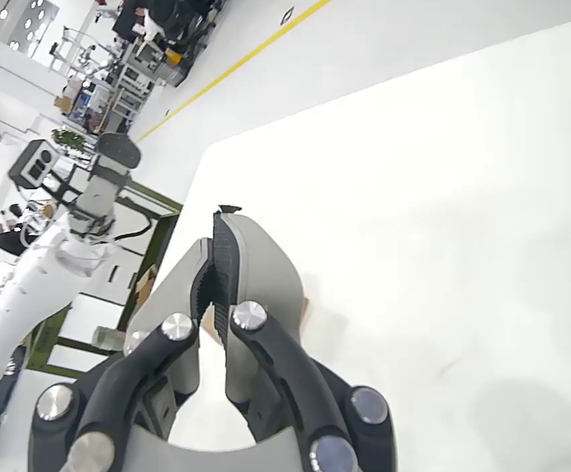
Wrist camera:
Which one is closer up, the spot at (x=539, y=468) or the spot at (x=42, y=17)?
spot at (x=539, y=468)
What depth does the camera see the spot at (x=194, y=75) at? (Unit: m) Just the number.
3.24
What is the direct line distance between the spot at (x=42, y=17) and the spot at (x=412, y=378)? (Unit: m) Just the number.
7.37
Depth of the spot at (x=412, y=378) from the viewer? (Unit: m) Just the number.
0.27
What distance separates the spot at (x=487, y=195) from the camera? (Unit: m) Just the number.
0.28
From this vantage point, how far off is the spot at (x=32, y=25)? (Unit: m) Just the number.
4.70
